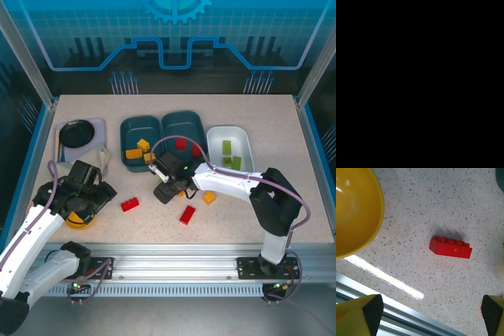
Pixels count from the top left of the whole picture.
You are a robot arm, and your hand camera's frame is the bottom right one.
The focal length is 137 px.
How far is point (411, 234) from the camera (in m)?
0.215
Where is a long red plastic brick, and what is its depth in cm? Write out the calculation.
Location: (451, 247)
Opposite edges: (430, 244), (471, 252)
Size in the image = √((471 - 430)² + (252 - 244)²) = 42 px
Actual size ≈ 6.9 cm
Depth = focal length · actual size / size in the image = 137 · 6.9 / 42 = 22.5 cm
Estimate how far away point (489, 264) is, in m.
0.292
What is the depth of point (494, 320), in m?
0.076
